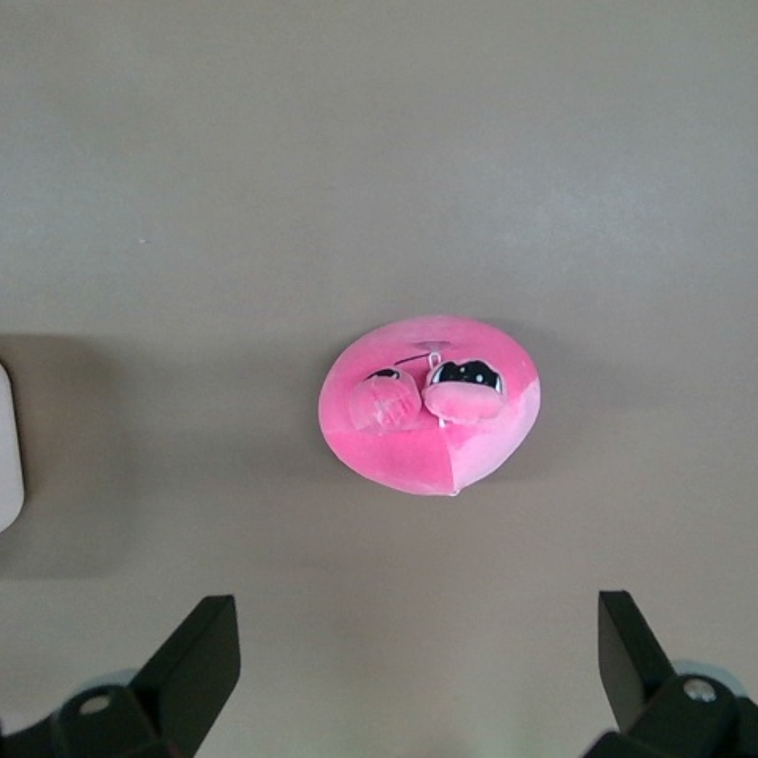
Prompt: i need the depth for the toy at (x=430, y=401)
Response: 41.5 centimetres

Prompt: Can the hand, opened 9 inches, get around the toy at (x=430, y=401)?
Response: Yes

